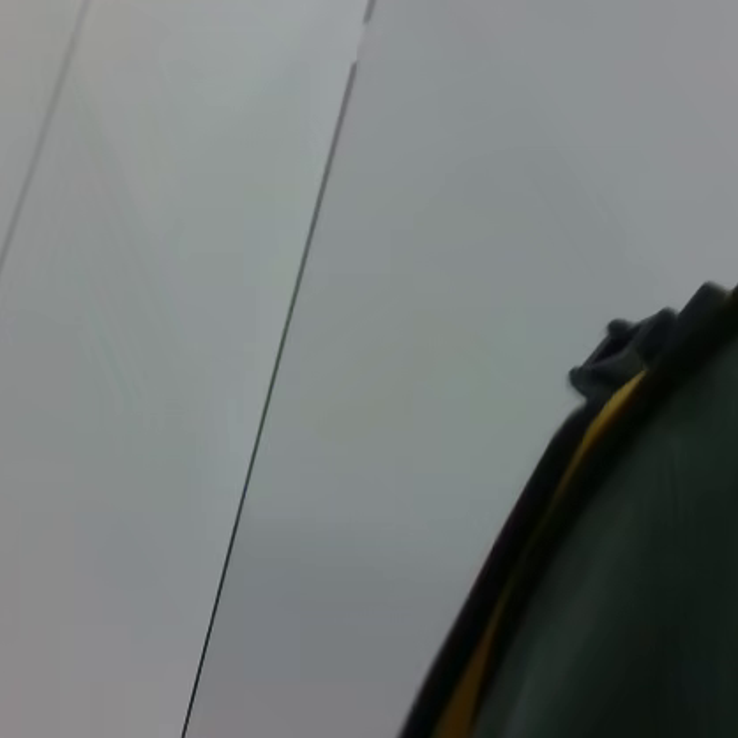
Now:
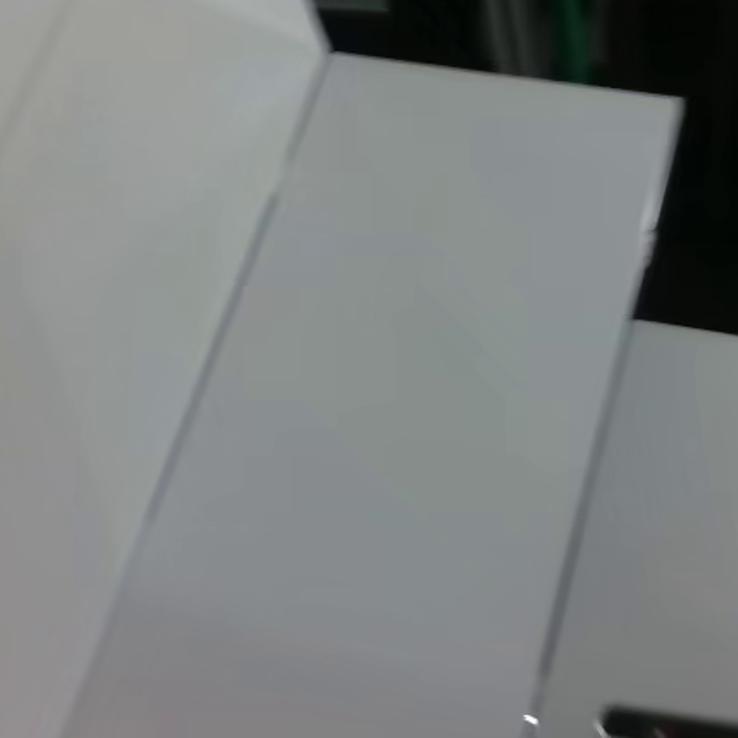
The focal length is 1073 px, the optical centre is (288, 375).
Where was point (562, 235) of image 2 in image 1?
[689, 75]
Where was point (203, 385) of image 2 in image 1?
[299, 291]
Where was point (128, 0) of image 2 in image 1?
out of view
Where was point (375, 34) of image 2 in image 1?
out of view
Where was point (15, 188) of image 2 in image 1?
[91, 73]
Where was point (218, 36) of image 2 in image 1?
out of view
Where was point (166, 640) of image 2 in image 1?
[298, 572]
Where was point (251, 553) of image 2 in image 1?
[379, 469]
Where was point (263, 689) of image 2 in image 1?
[414, 615]
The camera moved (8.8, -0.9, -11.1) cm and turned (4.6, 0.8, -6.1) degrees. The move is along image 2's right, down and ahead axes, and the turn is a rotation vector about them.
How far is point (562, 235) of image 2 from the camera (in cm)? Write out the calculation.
Match in image 1: (689, 75)
Lens distortion: small
Corrected for the turn = (689, 75) rotated by (-4.6, -0.8, 6.1) degrees = (690, 209)
Disparity in x = 690 - 562 = 128 px
Pixels from centre = 690 - 288 = 402 px
Depth = (focal length * move right - pixels from centre * move ahead) / disparity = (1073 * 8.8 - 402 * (-11.1)) / 128 = (9442.4 - (-4462.2)) / 128 = 13904.6 / 128 = 108.6 cm
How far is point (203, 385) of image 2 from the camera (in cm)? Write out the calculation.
Match in image 1: (299, 291)
Lens distortion: small
Corrected for the turn = (299, 291) rotated by (-4.6, -0.8, 6.1) degrees = (288, 378)
Disparity in x = 288 - 203 = 85 px
Pixels from centre = 288 - 288 = 0 px
Depth = (focal length * move right - pixels from centre * move ahead) / disparity = (1073 * 8.8 - 0 * (-11.1)) / 85 = (9442.4 - 0) / 85 = 9442.4 / 85 = 111.1 cm
